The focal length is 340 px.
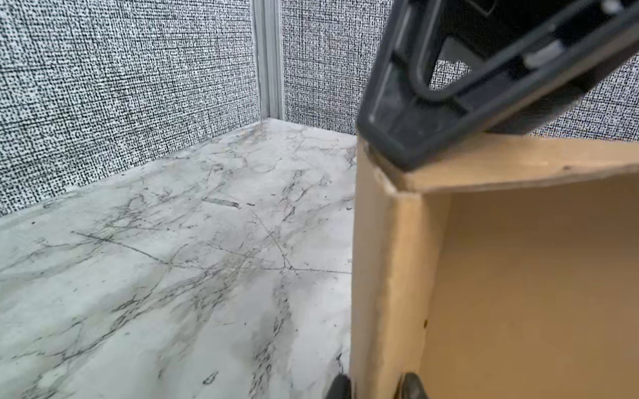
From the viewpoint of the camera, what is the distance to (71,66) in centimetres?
41.4

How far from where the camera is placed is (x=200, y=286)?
26.9 cm

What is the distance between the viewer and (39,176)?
40.3cm

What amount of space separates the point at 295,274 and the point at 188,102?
0.38 meters

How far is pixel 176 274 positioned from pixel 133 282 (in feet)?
0.09

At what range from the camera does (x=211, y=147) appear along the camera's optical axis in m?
0.53

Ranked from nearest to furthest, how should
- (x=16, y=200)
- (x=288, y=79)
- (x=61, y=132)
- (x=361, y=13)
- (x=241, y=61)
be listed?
1. (x=16, y=200)
2. (x=61, y=132)
3. (x=361, y=13)
4. (x=241, y=61)
5. (x=288, y=79)

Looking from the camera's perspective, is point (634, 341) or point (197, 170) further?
point (197, 170)

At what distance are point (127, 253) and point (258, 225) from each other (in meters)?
0.10

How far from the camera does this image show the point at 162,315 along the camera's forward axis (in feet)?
0.80

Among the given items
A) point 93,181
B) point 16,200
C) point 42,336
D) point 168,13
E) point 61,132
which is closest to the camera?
point 42,336

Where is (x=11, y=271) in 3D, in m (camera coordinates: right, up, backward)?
(-0.220, -0.048, -0.288)

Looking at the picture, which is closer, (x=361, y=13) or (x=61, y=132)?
(x=61, y=132)

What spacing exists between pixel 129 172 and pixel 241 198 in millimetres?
154

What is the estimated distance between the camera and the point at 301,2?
617 mm

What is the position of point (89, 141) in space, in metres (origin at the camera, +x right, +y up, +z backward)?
(-0.257, 0.062, -0.438)

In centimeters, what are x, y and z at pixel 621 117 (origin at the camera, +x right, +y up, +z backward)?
(45.2, 11.6, -45.1)

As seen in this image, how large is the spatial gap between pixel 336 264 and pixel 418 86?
0.23 meters

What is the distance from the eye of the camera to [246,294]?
10.19 inches

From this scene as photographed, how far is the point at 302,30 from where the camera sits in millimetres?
635

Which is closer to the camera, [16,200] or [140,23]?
[16,200]

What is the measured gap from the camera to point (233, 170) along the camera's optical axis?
0.46m

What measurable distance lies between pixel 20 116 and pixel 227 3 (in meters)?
0.33
